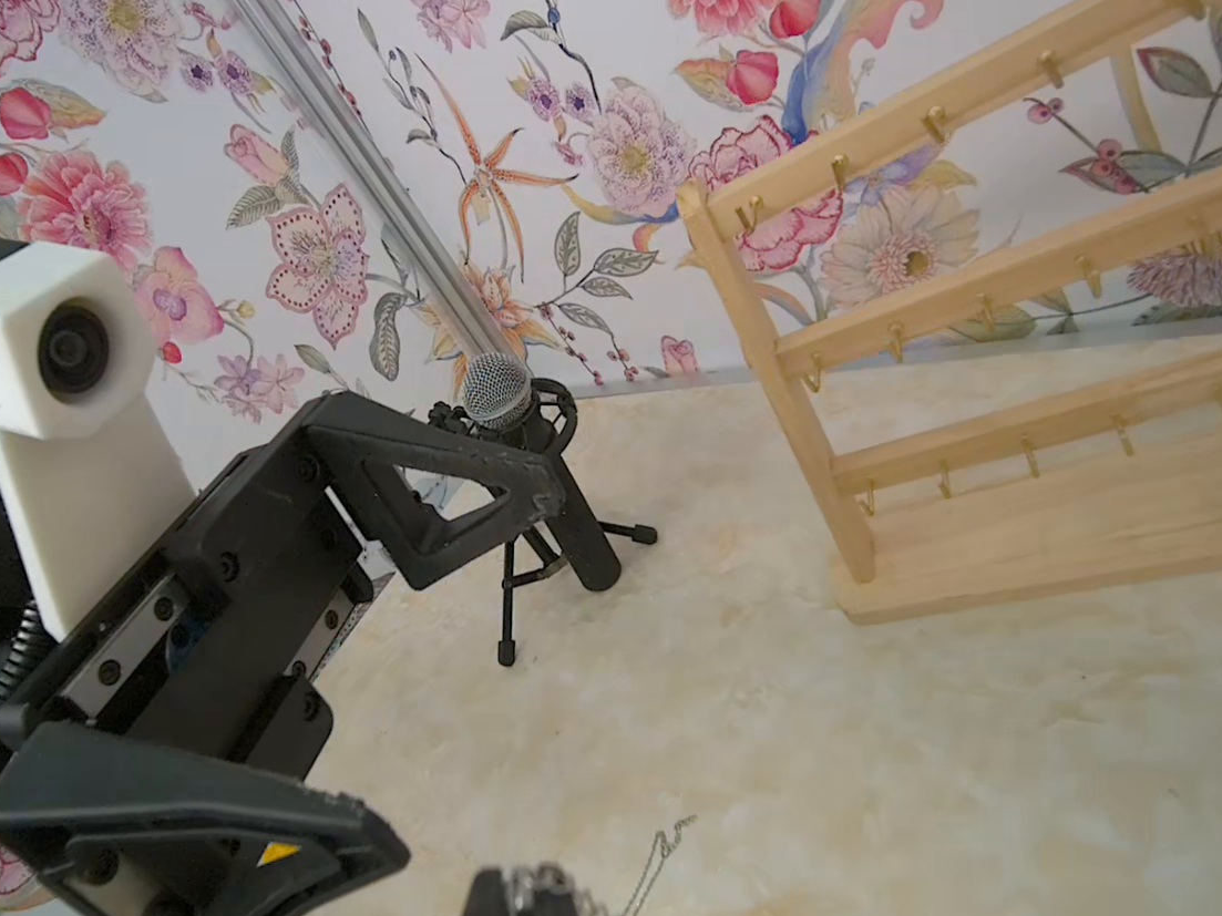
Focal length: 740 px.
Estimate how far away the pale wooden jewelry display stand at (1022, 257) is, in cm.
36.3
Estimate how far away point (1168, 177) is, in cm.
46.6
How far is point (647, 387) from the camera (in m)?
0.90
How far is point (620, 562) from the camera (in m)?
0.67
